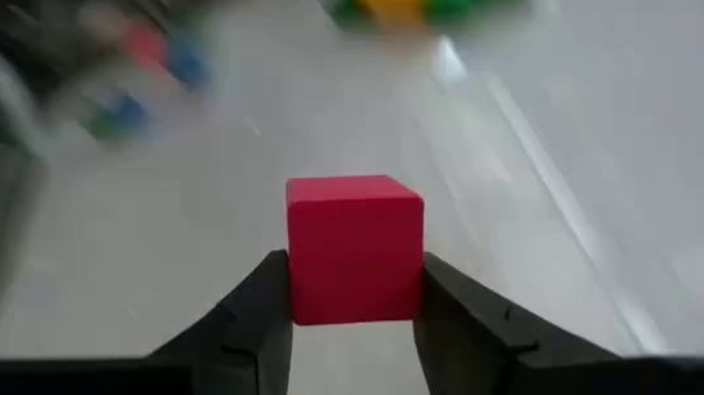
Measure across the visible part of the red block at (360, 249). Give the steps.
True span ≈ 2.9 cm
Opposite edges: (290, 252), (421, 247)
Span in pixels = √((421 - 290)² + (252 - 247)²) = 131 px
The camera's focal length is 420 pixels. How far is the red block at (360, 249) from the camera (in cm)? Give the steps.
Depth = focal length × true span / span in pixels = 420 × 2.9 / 131 = 9.3 cm
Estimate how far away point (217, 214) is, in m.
0.329
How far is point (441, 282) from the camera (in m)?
0.084
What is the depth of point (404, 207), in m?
0.092
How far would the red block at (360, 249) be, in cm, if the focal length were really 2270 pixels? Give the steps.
Depth = focal length × true span / span in pixels = 2270 × 2.9 / 131 = 50.3 cm
